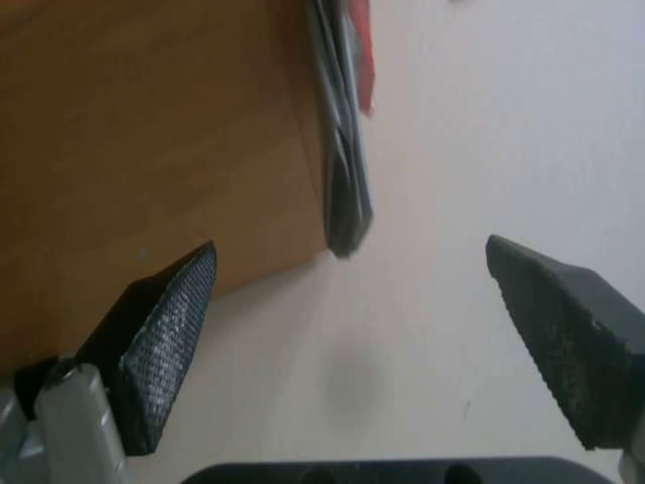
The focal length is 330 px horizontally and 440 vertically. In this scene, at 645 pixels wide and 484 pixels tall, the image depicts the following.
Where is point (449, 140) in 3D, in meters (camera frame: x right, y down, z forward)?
(0.165, -0.098, 0.425)

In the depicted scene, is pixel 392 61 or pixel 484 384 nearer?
pixel 484 384

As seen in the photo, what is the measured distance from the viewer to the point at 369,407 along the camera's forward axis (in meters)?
0.374

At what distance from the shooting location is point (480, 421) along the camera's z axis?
0.360m

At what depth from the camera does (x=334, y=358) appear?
15.30 inches

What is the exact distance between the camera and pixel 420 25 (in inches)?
18.11

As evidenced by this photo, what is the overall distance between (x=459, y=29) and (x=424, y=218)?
217mm

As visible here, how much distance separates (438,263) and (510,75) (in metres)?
0.221

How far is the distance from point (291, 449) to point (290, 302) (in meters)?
0.128

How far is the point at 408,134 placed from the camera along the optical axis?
1.415 feet

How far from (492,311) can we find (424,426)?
127 mm

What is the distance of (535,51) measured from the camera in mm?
438

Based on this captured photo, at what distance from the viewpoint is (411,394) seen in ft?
1.221

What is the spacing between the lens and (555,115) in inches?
16.47

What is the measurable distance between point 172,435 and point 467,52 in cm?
53.7

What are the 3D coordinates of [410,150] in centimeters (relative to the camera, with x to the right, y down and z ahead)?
(11.4, -8.9, 42.7)

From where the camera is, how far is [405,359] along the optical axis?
380mm

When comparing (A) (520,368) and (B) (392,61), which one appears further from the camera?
(B) (392,61)

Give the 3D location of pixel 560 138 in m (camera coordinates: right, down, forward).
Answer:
(0.304, -0.098, 0.412)

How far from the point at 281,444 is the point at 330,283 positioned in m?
0.152
